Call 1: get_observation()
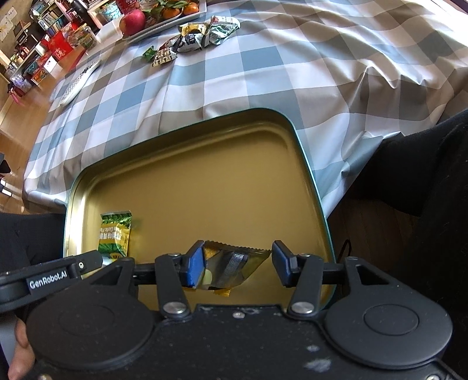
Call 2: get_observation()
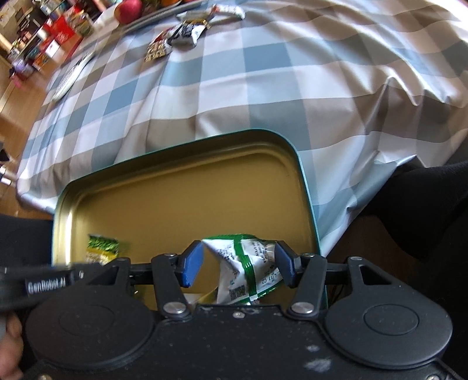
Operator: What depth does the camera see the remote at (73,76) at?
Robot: The remote at (73,76) sits about 374 mm away.
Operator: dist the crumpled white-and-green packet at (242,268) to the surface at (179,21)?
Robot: Around 492 mm, point to point.
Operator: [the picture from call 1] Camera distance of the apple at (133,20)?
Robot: Somewhere near 374 mm.
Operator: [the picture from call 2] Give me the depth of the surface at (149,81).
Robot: Around 298 mm.
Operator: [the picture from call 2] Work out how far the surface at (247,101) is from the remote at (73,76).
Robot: The distance is about 494 mm.
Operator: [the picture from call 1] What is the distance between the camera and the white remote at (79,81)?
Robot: It's 413 mm away.
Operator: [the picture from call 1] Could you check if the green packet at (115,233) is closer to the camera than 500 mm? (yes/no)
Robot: yes
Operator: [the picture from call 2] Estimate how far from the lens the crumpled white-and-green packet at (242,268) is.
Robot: Estimated at 126 mm.
